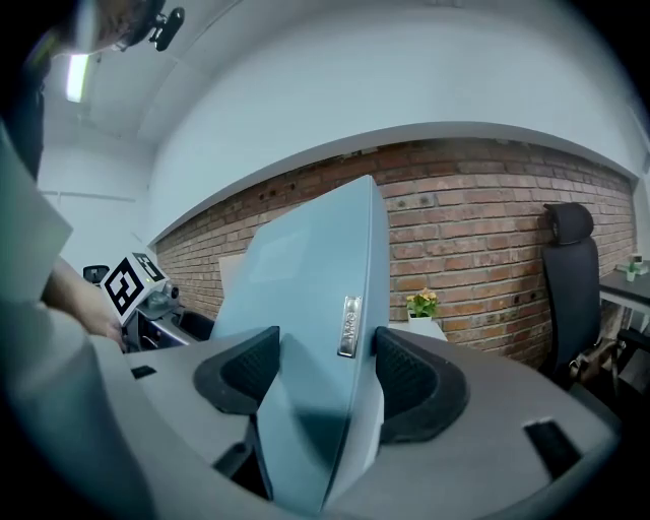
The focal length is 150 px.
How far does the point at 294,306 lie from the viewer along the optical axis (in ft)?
0.353

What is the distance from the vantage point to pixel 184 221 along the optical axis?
3.292 ft

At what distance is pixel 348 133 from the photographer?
0.435 m

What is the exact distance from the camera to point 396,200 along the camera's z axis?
527 mm

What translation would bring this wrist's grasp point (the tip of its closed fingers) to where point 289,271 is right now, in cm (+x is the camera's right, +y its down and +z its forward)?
(-2.3, -3.9, 1.8)

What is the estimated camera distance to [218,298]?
3.028ft

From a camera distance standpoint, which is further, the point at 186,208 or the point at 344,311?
the point at 186,208

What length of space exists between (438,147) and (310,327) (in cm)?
73.7

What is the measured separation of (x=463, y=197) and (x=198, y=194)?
4.427 feet

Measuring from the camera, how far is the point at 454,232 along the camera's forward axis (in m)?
0.456

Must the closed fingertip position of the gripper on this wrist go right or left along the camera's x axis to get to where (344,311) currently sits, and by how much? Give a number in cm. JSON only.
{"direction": "right", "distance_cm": 1.8}

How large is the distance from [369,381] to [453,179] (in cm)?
68.3

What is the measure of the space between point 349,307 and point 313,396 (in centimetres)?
5.8

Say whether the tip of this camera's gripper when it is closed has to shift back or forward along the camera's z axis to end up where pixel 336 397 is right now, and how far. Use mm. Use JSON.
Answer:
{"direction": "back", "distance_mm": 44}

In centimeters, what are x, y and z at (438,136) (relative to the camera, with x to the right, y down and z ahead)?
(40.7, -42.7, 40.0)

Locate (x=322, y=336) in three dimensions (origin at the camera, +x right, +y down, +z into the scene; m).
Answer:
(-0.002, 0.050, 0.086)

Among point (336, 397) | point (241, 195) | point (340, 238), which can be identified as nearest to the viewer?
point (336, 397)

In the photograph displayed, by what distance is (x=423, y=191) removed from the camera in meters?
0.491

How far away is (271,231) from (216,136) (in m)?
1.077

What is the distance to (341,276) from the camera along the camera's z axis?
0.100 metres

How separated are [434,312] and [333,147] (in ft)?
2.141

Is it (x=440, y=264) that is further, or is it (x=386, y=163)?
(x=386, y=163)

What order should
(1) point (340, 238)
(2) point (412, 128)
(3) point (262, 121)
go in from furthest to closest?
(3) point (262, 121), (2) point (412, 128), (1) point (340, 238)

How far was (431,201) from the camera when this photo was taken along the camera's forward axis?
0.482 m

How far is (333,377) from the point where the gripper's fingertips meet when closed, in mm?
40

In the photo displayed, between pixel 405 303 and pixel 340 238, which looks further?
pixel 405 303

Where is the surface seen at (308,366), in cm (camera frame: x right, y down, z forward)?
(-1.1, 6.8, 8.2)
